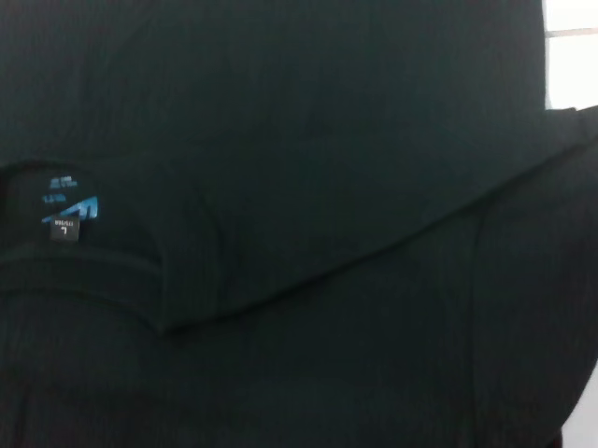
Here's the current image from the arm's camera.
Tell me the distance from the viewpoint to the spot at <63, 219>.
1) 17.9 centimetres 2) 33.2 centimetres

2

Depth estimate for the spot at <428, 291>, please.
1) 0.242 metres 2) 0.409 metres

1

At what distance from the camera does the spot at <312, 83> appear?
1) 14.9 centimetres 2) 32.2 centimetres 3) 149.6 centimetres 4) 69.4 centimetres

2

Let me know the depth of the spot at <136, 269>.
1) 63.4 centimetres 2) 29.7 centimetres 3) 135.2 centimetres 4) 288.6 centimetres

2

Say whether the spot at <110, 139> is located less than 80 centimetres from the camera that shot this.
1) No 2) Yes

2

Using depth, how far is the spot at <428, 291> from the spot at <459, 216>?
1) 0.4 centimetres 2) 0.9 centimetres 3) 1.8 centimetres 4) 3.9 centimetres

4

